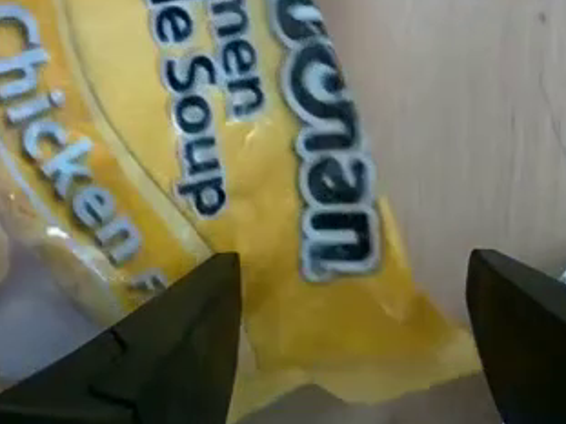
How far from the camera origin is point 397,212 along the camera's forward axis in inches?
5.32

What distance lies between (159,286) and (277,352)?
0.079ft

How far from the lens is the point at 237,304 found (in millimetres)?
102

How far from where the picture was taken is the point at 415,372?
110mm

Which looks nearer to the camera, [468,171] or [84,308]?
[84,308]

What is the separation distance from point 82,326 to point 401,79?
0.09 metres

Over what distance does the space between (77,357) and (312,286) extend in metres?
0.04

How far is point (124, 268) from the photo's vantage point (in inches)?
4.03

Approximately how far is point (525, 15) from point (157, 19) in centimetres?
8.4

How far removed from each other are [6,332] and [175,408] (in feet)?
0.16

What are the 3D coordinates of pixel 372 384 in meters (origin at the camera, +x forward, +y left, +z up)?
(0.112, -0.017, -0.032)

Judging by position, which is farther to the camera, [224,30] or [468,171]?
[468,171]

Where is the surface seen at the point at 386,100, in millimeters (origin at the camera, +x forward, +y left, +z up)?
(139, -25, 27)

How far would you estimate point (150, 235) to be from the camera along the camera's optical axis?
10.3 centimetres

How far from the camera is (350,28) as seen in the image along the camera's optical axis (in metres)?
0.14

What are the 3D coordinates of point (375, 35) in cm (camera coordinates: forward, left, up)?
(14.2, -2.3, 4.3)

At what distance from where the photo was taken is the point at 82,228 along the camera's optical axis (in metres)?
0.10

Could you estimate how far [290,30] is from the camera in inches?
4.03

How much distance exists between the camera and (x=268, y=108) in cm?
10.3

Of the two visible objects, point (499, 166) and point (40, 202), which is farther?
point (499, 166)
